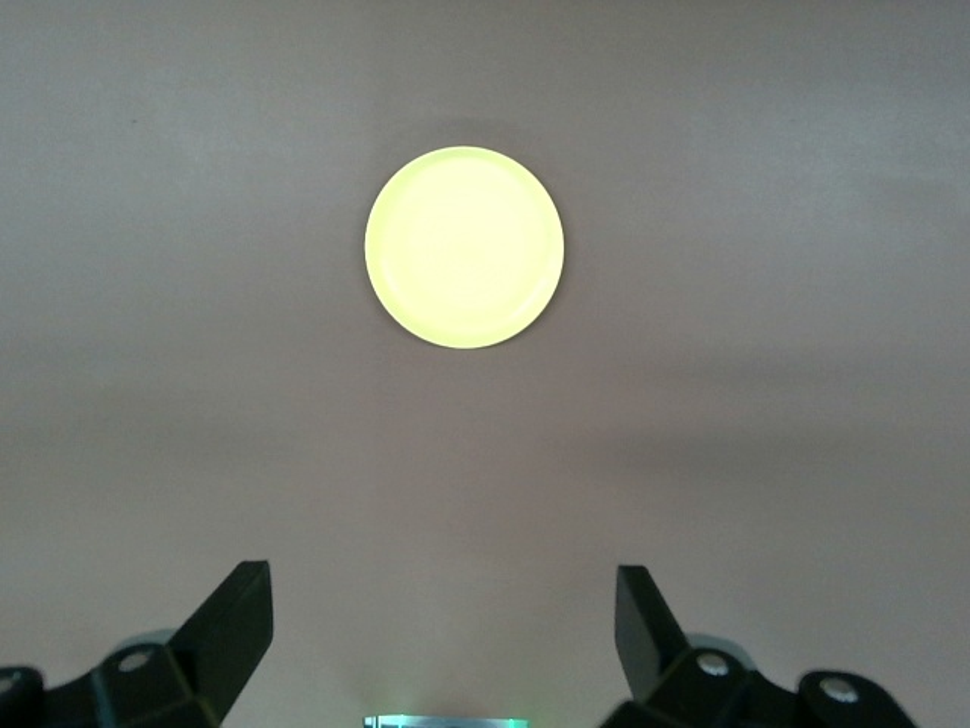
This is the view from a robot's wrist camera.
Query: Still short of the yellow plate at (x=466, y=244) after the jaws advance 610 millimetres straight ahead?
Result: no
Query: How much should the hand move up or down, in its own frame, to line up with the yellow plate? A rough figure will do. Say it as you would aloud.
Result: up: one hundred twenty-eight millimetres
